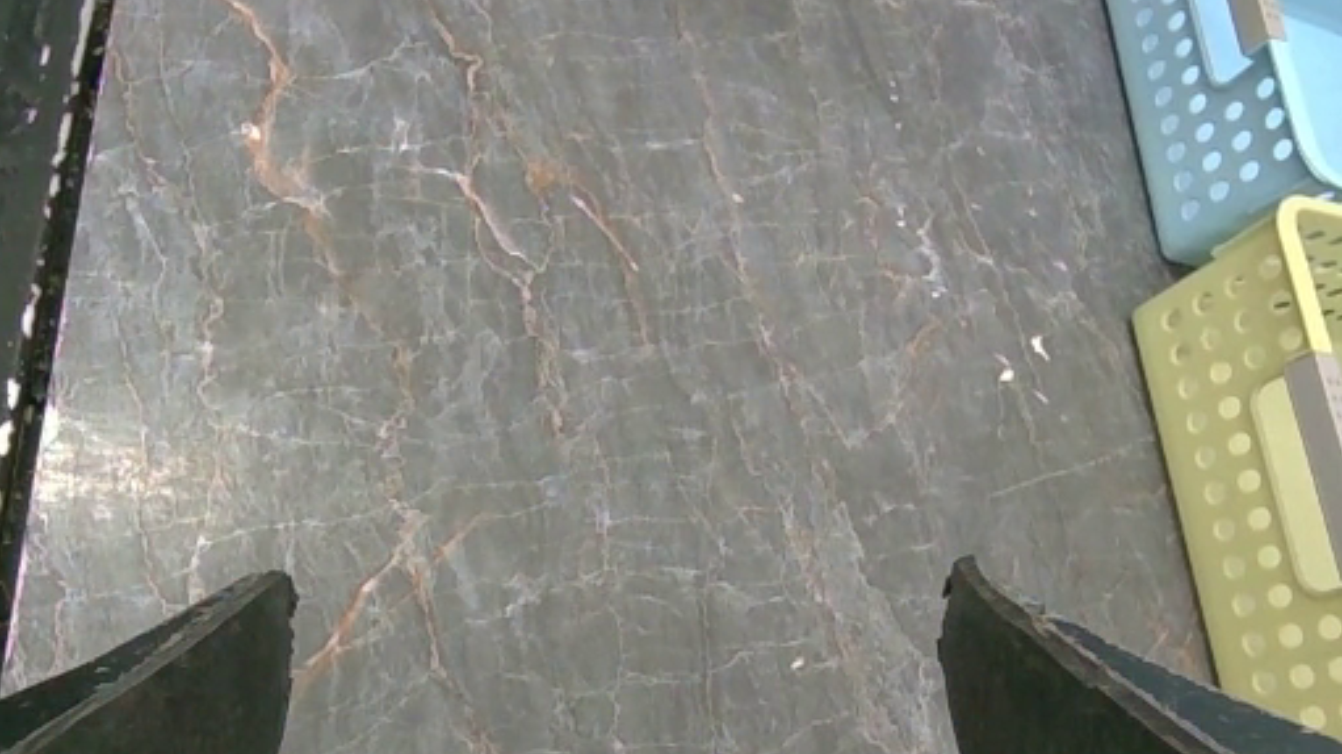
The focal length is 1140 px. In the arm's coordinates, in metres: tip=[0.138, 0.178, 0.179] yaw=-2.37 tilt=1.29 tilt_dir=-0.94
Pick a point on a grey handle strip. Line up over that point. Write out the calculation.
Grey handle strip: at (1309, 377)
Spot straight below the gripper: (341, 746)
Offset right in the image ≈ 0.307 m
Offset up in the image ≈ 0.132 m
Image right, in the arm's axes = (cos(yaw), sin(yaw)) = (cos(-2.37), sin(-2.37)) = (-0.717, -0.697)
Image up, in the arm's axes = (-sin(yaw), cos(yaw)) = (0.697, -0.717)
Move = offset right × image right + offset up × image up = 0.307 × (-0.717, -0.697) + 0.132 × (0.697, -0.717) = (-0.128, -0.309) m
Target = tip + move = (0.138, 0.178) + (-0.128, -0.309) = (0.010, -0.131) m
Distance to move = √((-0.128)² + (-0.309)²) = 0.334 m
Lined up already (within 0.02 m)? 0.334 ≥ 0.02, so no
